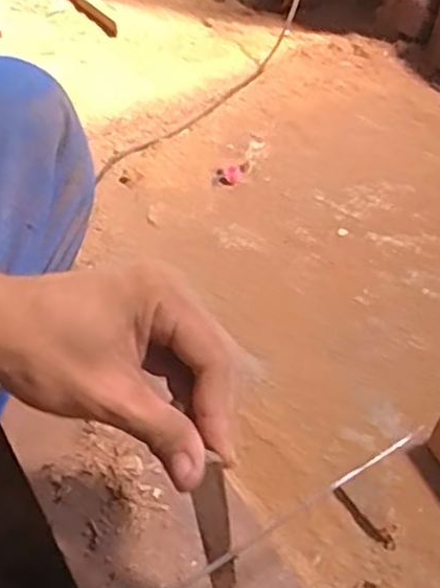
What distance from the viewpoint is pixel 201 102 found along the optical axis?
1.197 metres

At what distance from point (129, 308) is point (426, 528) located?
0.457 m

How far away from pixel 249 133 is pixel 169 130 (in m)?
0.132

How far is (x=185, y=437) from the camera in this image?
0.287 m

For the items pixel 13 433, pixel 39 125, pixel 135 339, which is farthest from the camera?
pixel 13 433

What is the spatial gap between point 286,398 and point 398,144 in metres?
0.537

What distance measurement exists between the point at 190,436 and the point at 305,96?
0.995 metres

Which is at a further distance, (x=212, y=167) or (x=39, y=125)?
(x=212, y=167)

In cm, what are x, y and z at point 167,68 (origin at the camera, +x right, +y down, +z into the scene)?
(-10.2, -43.1, 134.4)

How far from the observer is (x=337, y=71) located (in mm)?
1266

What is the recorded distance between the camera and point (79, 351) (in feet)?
0.923

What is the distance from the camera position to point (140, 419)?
0.288 metres

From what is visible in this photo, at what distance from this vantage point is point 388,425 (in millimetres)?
708

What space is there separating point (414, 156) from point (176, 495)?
0.778 m

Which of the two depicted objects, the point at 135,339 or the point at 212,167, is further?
the point at 212,167

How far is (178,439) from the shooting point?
0.287 meters

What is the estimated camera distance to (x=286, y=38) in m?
1.385

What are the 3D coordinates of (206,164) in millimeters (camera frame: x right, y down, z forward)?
(-21, -194, 1050)

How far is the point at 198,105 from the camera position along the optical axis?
118.8 cm

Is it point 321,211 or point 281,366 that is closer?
point 281,366

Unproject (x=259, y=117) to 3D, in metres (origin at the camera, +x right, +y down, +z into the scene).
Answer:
(0.064, -0.286, 1.143)

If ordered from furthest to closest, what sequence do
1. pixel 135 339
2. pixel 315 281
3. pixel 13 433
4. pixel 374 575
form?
pixel 315 281, pixel 374 575, pixel 13 433, pixel 135 339

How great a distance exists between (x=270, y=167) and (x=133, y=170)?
0.667 feet
